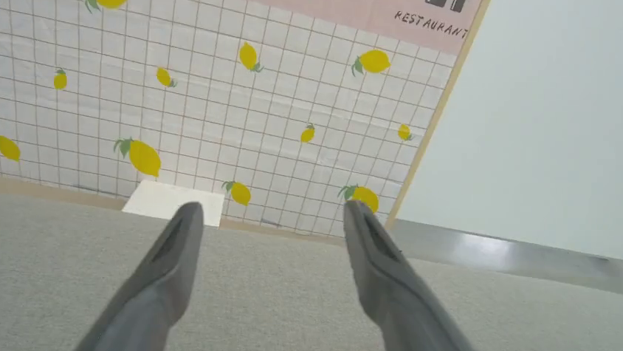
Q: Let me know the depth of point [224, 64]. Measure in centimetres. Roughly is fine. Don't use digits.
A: eighty centimetres
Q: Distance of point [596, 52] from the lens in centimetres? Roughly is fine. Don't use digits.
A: one hundred ten centimetres
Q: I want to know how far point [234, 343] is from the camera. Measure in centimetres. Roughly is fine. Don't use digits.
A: twenty-eight centimetres
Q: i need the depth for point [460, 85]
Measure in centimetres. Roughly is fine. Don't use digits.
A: one hundred eight centimetres
